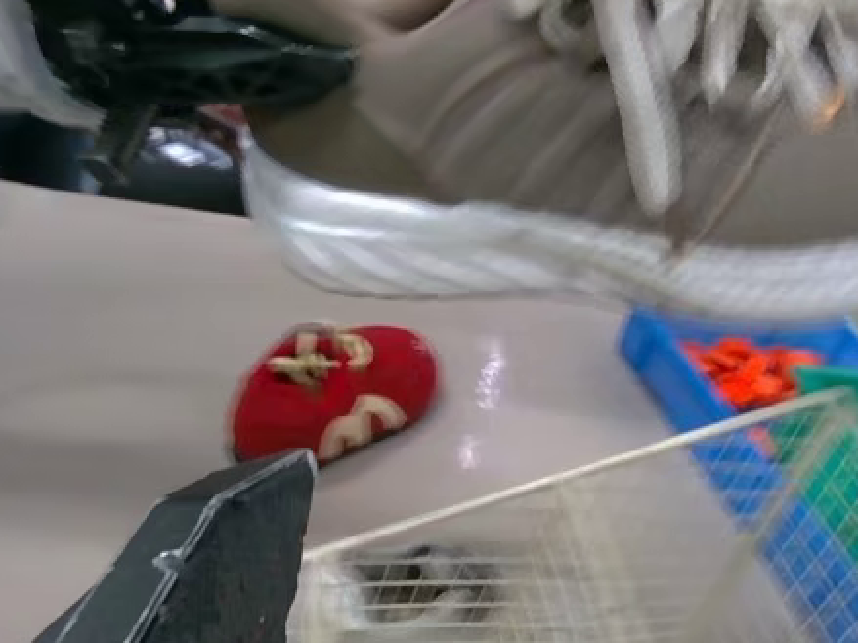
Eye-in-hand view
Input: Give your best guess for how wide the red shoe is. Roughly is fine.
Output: Approx. 81 mm
